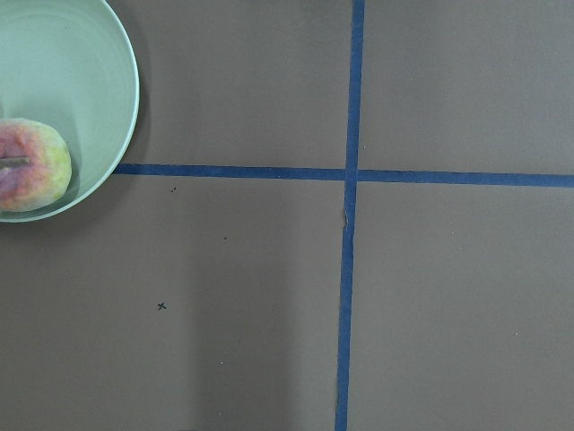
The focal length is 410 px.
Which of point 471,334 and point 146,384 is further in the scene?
point 146,384

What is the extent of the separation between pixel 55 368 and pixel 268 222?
0.243 meters

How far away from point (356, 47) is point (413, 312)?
237 mm

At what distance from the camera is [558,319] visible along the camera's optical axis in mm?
348

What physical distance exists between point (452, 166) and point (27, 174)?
0.346 m

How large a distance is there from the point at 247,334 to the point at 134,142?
203 millimetres

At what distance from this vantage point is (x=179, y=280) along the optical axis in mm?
377

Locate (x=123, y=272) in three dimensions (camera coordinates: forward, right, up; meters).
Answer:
(0.381, -0.151, -0.054)

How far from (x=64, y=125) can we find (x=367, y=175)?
28.1 cm

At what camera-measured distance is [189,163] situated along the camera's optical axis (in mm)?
377

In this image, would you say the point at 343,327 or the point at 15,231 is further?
the point at 15,231

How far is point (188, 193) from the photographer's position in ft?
1.235

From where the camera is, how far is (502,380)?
1.154 feet

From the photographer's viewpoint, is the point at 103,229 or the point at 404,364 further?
the point at 103,229

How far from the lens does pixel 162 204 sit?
1.241 ft

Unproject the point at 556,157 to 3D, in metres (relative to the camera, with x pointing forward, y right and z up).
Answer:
(0.349, 0.226, 0.048)

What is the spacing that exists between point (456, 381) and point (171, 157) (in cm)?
31.8

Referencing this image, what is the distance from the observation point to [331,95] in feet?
1.200

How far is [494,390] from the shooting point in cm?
35.2

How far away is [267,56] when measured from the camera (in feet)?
1.217

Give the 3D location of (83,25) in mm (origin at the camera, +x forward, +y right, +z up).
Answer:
(378, -187, 172)
